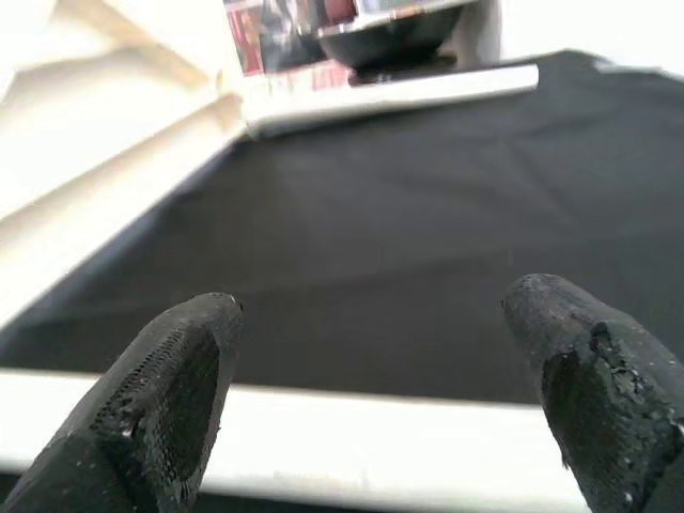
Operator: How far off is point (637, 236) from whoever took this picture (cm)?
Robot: Maybe 24.6 centimeters.
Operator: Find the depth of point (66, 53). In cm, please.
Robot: 30.1 centimeters, roughly.
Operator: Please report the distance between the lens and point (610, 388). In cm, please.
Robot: Close to 6.4 centimeters.
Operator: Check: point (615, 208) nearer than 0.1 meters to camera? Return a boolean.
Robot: false
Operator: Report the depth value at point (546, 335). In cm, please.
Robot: 8.1 centimeters.
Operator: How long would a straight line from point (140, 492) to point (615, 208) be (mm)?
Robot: That's roughly 297 millimeters.
